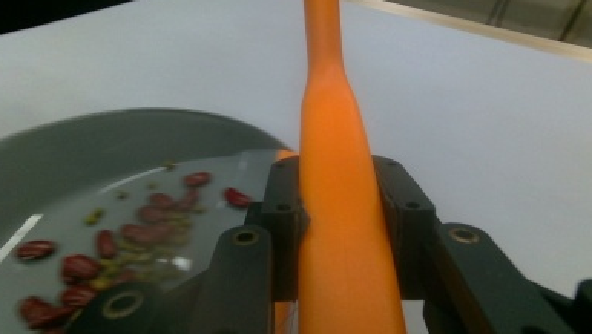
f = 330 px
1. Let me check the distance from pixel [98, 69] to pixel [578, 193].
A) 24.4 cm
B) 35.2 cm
B) 35.2 cm
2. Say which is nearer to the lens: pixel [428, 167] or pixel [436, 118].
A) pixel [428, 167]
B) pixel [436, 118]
A) pixel [428, 167]
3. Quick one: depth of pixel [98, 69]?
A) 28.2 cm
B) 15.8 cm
A) 28.2 cm
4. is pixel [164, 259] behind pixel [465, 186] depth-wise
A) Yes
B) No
B) No
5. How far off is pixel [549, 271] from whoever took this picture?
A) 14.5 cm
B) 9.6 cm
A) 14.5 cm
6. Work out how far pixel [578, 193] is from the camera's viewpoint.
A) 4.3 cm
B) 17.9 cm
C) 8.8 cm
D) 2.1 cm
B) 17.9 cm
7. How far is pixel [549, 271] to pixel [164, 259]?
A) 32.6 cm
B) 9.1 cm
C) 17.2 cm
C) 17.2 cm
